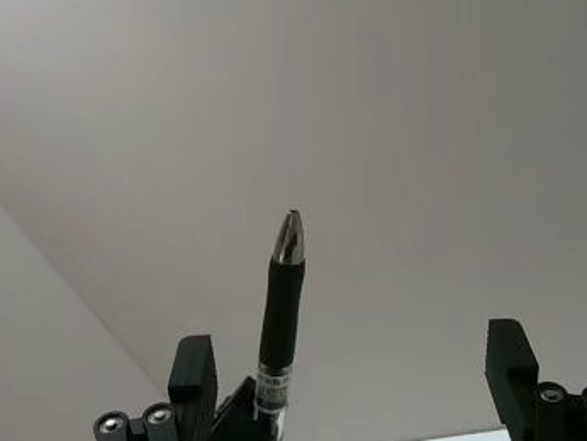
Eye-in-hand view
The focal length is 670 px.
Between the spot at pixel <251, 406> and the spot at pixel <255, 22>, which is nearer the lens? The spot at pixel <251, 406>.
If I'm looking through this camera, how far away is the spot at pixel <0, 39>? 26.8 inches.
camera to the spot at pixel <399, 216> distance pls 20.4 inches.
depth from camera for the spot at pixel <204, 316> 30.7 inches.
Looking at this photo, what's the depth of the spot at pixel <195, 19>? 20.2 inches.
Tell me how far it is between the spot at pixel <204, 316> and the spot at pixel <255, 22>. 15.6 inches.
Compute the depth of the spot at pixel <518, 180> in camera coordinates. 17.1 inches.
